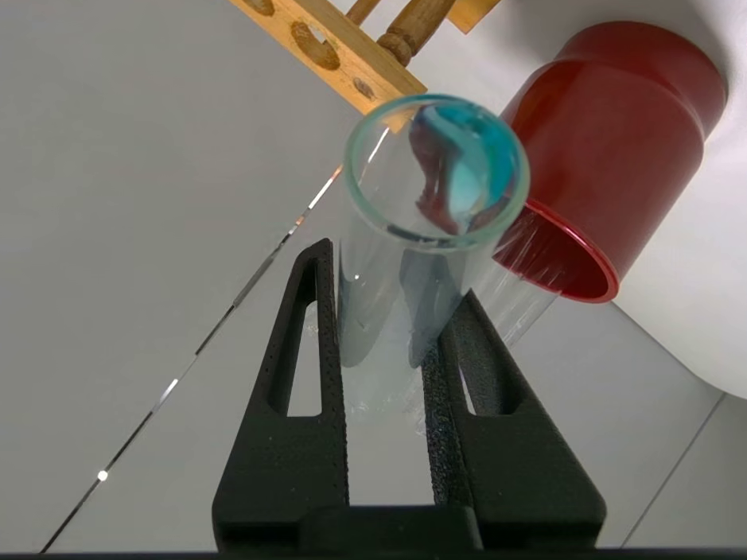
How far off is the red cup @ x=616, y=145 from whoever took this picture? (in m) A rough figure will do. 0.18m
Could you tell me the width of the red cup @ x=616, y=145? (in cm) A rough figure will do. 7cm
